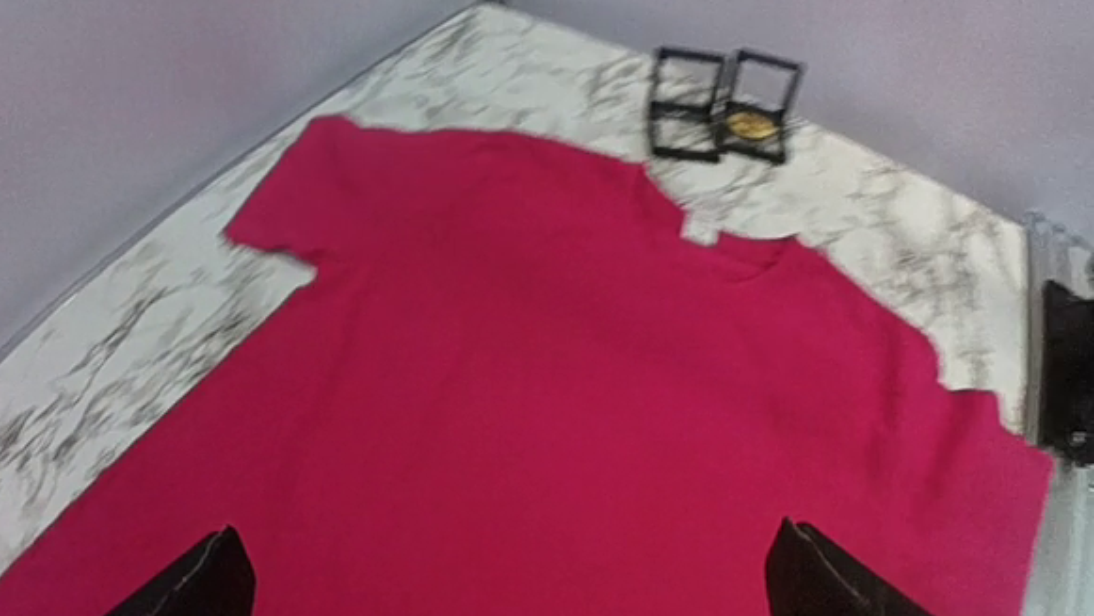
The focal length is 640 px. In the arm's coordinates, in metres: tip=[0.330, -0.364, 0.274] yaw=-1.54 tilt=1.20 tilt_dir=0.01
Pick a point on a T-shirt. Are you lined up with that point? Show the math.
T-shirt: at (518, 445)
Spot straight below the gripper: below the image
Offset right in the image ≈ 0.016 m
Offset up in the image ≈ 0.148 m
Image right, in the arm's axes = (cos(yaw), sin(yaw)) = (cos(-1.54), sin(-1.54)) = (0.031, -1.000)
Image up, in the arm's axes = (-sin(yaw), cos(yaw)) = (1.000, 0.031)
Move = offset right × image right + offset up × image up = 0.016 × (0.031, -1.000) + 0.148 × (1.000, 0.031) = (0.148, -0.011) m
Target = tip + move = (0.330, -0.364) + (0.148, -0.011) = (0.478, -0.375) m
Length of the move = √(0.148² + (-0.011)²) = 0.148 m
Lined up (within 0.02 m)? 0.148 ≥ 0.02, so no
